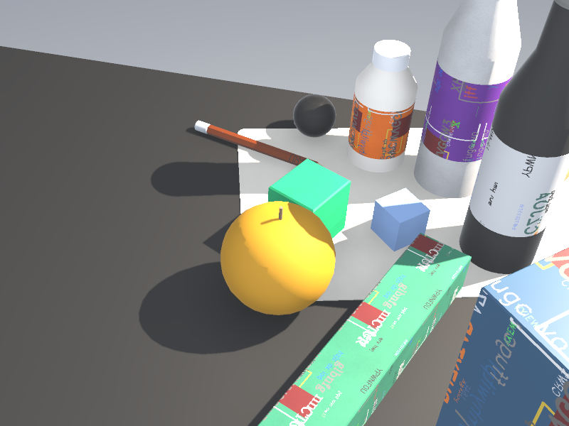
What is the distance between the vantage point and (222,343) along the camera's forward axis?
20.76 inches

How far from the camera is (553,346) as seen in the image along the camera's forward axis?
329mm

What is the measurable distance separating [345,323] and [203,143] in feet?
0.878

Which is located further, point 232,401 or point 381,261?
point 381,261

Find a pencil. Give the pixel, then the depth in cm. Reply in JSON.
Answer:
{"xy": [250, 143], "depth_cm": 68.6}

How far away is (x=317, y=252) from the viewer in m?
0.509

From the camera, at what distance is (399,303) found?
0.514 metres

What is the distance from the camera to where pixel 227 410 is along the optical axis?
1.600ft

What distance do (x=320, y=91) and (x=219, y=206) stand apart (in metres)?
1.704

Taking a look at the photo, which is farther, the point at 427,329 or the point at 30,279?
the point at 30,279

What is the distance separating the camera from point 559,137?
502mm

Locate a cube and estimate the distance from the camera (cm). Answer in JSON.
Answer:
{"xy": [399, 219], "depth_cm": 58.5}

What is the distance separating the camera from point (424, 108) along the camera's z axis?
2.249 m

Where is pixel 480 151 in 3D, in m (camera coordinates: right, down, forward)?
(0.162, -0.051, 0.624)

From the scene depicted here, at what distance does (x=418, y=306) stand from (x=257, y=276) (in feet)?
0.366

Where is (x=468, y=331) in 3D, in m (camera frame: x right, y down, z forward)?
(0.091, 0.059, 0.374)

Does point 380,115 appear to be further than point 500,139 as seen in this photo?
Yes

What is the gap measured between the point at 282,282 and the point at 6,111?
369mm

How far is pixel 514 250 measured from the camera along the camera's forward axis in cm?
57.2
